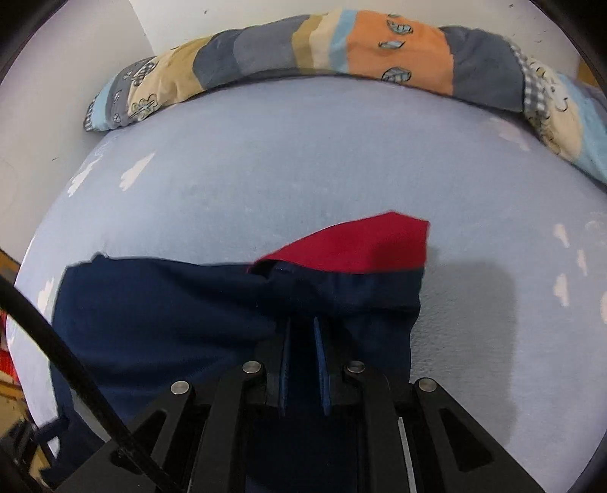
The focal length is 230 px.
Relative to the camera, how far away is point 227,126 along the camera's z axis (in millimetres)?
275

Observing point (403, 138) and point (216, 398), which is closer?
point (216, 398)

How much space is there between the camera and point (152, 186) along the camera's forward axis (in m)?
0.245

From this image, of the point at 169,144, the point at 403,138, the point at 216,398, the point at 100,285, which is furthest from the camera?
the point at 169,144

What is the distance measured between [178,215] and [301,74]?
1.072 feet

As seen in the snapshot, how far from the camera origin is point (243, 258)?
164 mm

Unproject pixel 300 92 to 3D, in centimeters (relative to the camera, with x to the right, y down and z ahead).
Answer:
(0.2, -25.7, 28.9)

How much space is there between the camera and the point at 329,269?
0.135m

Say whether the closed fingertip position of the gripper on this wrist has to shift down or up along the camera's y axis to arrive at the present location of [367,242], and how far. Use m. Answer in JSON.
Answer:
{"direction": "up", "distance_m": 0.047}

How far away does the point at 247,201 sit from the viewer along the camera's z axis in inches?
7.56

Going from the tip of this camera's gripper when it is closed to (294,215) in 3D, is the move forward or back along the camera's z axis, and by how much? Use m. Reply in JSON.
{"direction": "forward", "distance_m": 0.046}

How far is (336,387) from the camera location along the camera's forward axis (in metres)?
0.071

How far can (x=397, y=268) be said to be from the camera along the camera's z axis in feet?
0.424

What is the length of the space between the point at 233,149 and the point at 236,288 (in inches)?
7.03

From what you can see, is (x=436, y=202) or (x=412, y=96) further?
(x=412, y=96)

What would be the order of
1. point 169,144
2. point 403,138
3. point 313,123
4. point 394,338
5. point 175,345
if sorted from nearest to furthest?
point 394,338, point 175,345, point 403,138, point 313,123, point 169,144

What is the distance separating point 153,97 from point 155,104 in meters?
0.022

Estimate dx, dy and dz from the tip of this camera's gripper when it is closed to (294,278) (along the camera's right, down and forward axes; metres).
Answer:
(-0.004, -0.026, 0.006)

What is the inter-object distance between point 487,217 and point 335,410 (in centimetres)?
18.5

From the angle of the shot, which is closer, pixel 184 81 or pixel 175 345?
pixel 175 345

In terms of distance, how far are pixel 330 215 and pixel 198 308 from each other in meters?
0.115

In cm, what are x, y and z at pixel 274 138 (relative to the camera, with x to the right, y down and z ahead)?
(-2.8, -13.5, 23.4)

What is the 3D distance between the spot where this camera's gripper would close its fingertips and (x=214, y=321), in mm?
57

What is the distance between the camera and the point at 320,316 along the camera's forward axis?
0.415ft

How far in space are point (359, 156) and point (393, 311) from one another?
5.83 inches

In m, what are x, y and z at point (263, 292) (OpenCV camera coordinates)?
(-0.022, 0.020, 0.140)

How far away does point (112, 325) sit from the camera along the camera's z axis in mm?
139
